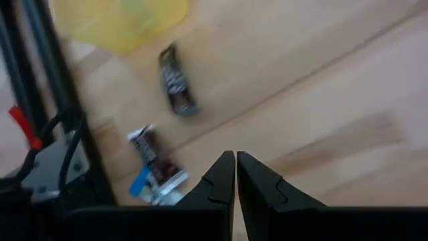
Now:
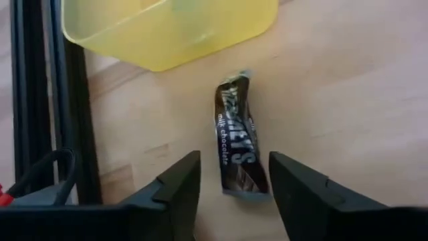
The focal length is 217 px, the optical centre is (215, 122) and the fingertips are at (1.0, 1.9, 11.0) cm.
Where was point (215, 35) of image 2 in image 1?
[153, 22]
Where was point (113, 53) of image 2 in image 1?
[91, 41]
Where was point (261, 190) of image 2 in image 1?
[191, 104]
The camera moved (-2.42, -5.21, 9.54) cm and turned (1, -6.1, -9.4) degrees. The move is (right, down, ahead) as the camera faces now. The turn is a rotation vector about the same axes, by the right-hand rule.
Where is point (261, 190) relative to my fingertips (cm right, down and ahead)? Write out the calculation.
Match in image 1: (191, 104)
Lens distortion: small
With the camera's turn undone = (191, 104) rotated by (-1, 6.1, 9.4) degrees = (217, 106)
Parallax in y = 106 − 190 = -84 px
Pixels from centre = 106 − 122 = -16 px
Depth = (focal length × move down − pixels from centre × move ahead) ÷ parallax = (217 × (-5.21) − (-16) × 9.54) ÷ (-84) = (-1130.57 − (-152.64)) ÷ (-84) = -977.93 ÷ (-84) = 11.6 cm
Right of the camera = (x − centre x) × depth ÷ focal length = (261 − 215) × 11.6 ÷ 217 = 2.5 cm
Down from the camera = (y − centre y) × depth ÷ focal length = (190 − 122) × 11.6 ÷ 217 = 3.6 cm
From the fingertips = (right, down, depth) − fingertips = (2.5, 3.6, 11.6) − (1.0, 1.9, 11.0) = (1.5, 1.7, 0.6) cm
Would closing now pinch that exact spot? no
